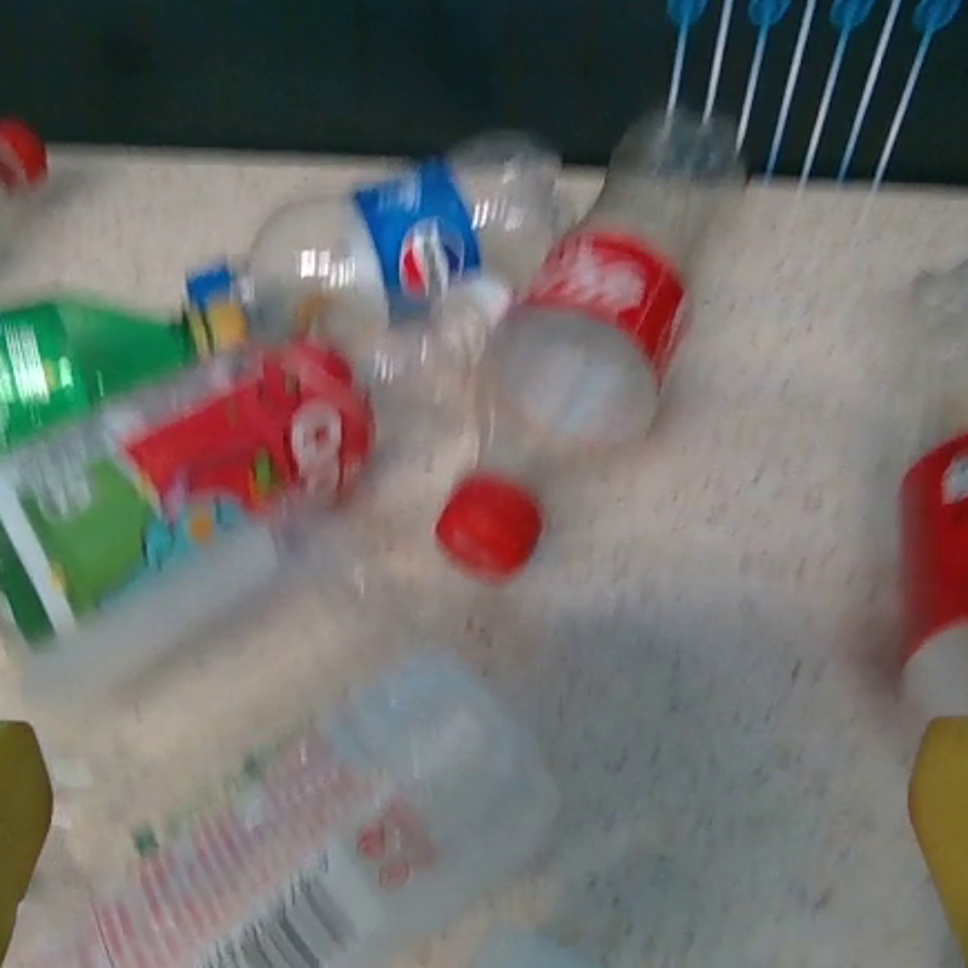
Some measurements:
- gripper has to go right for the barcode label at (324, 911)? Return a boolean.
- False
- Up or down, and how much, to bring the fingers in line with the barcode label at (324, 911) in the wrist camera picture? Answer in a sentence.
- Aligning the fingers with the barcode label at (324, 911), as seen in the wrist camera, takes a vertical move of 85 mm down.
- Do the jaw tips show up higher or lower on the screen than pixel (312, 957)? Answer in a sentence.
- In the picture, the jaw tips appear higher than pixel (312, 957).
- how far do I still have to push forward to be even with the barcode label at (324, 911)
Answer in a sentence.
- The along-axis distance from the fingertips to the barcode label at (324, 911) works out to 43 mm.
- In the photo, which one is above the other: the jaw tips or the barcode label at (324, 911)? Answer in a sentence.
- In the photo, the jaw tips are above the barcode label at (324, 911).
